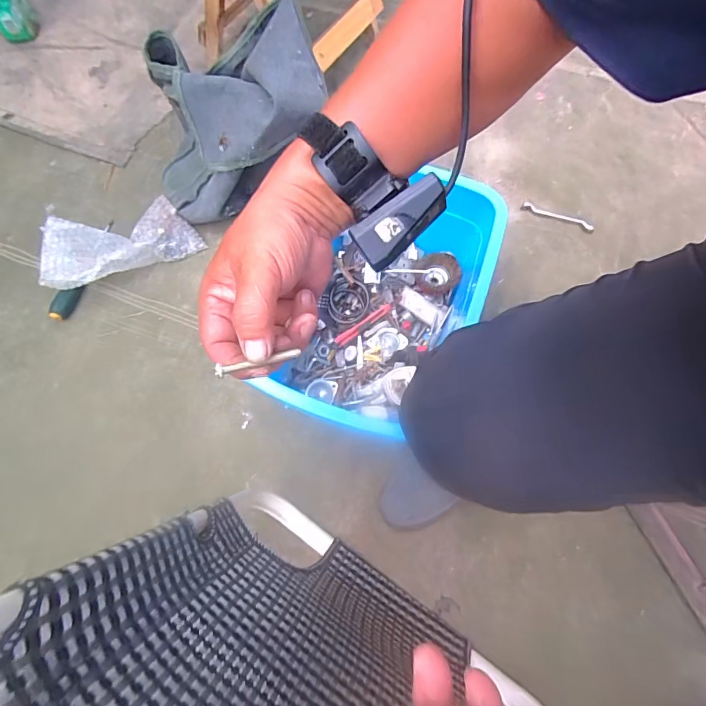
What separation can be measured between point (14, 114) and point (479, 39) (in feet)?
3.681

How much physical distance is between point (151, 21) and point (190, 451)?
1.085m

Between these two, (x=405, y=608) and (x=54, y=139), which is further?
(x=54, y=139)

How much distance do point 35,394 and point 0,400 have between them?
0.189 feet

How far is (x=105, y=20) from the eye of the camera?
3.464ft

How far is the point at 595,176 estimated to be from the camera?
881mm

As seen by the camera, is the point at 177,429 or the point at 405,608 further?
the point at 177,429

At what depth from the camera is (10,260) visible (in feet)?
2.700

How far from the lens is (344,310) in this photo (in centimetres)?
74.2

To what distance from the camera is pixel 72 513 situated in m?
0.651

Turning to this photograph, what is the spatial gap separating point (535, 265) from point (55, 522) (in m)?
0.906

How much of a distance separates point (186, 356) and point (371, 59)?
593 millimetres

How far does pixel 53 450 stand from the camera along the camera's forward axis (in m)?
0.672

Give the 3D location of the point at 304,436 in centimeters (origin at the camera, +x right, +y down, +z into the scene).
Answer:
(-8.0, 13.7, 70.1)

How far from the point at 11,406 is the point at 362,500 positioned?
1.946 feet

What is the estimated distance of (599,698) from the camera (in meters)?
0.562

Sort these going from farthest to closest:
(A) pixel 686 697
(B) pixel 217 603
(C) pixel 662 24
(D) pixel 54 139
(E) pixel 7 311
(D) pixel 54 139 → (E) pixel 7 311 → (A) pixel 686 697 → (B) pixel 217 603 → (C) pixel 662 24

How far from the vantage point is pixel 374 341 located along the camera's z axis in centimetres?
71.5

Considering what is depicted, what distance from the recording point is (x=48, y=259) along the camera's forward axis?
0.711 m

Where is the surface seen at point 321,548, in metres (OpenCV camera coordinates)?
(-0.046, 0.283, 0.618)

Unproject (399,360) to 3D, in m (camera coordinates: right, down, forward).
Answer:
(0.075, 0.012, 0.691)

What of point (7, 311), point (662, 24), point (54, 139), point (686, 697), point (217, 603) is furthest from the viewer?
point (54, 139)

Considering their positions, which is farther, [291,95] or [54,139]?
[54,139]
